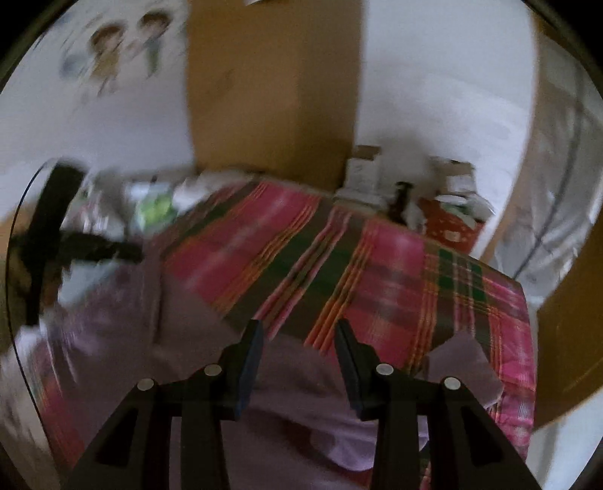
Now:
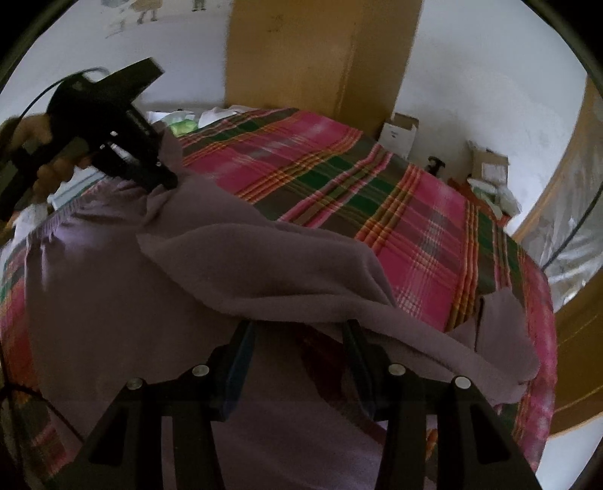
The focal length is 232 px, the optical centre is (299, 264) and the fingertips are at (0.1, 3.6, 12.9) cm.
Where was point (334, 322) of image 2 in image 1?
[301, 415]
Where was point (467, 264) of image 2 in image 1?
[424, 315]
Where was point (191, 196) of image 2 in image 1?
[179, 317]
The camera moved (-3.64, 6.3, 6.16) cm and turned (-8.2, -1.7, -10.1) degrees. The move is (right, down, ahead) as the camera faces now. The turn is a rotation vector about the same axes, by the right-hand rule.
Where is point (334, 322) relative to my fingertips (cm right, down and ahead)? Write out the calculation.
Match in image 1: (301, 415)
Lens distortion: too large to triangulate
Estimated depth ≈ 12.8 cm
Right of the camera = (x − centre x) × depth / focal length = (334 − 299) × 12.8 / 232 = 1.9 cm
Down from the camera = (y − centre y) × depth / focal length = (322 − 264) × 12.8 / 232 = 3.2 cm
Offset = (right, down, depth) − fingertips = (1.9, 3.2, 12.8) − (0.1, 3.6, 12.9) = (1.8, -0.4, -0.1) cm
Would the fingertips close on that exact spot? yes
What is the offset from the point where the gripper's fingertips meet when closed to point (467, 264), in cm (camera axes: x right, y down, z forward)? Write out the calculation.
Match in image 1: (424, 315)
Lens distortion: too large to triangulate
Estimated depth ≈ 23.8 cm
Right of the camera ≈ 21.3 cm
Down from the camera ≈ -0.1 cm
Offset = (right, down, depth) − fingertips = (21.3, -0.1, 23.8) − (0.1, 3.6, 12.9) = (21.2, -3.7, 10.9) cm
Would the fingertips close on that exact spot? no
